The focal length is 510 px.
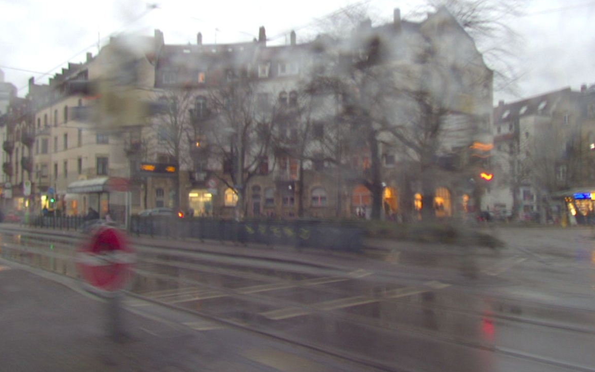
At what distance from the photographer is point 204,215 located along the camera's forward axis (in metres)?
57.8

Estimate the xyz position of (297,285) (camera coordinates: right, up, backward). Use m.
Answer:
(0.00, -3.00, -15.73)

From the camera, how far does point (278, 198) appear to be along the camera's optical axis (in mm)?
56112

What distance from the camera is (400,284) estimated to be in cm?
1050

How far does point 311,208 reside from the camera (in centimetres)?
5460

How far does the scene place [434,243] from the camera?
21.5 meters

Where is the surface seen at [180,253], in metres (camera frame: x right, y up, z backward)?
(-4.04, -2.30, -17.54)

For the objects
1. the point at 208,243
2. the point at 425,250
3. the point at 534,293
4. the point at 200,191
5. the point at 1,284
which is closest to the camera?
the point at 534,293

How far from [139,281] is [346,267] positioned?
201 inches

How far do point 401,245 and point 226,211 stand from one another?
37.4 metres

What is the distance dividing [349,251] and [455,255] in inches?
243

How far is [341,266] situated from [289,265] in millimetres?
1350

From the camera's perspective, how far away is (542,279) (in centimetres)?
1134

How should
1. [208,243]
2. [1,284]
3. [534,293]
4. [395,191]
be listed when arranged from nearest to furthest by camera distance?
[534,293] → [1,284] → [208,243] → [395,191]

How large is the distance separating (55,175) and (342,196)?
1533 inches

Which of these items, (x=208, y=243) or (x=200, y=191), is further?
(x=200, y=191)

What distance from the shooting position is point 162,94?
192 feet

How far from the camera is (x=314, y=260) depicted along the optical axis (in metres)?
14.4

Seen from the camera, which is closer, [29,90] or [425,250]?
[425,250]

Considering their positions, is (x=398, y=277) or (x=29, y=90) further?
(x=29, y=90)

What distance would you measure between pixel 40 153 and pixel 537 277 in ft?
226

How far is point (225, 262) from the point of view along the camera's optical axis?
15474 mm

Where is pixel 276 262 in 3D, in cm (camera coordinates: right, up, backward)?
(-58, -203, -1385)
